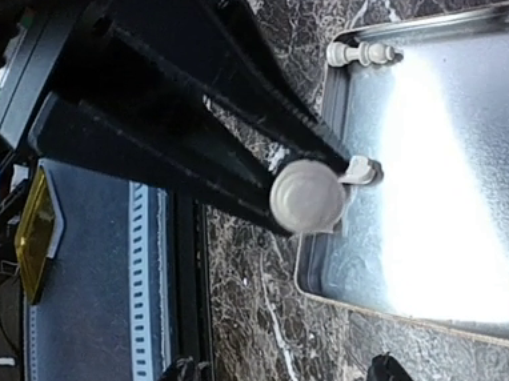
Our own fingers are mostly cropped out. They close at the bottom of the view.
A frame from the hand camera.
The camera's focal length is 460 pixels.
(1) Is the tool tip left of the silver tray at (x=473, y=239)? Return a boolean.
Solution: true
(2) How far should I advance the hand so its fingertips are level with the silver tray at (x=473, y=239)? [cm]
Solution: 11
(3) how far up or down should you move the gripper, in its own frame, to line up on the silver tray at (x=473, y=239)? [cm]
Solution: 5 down
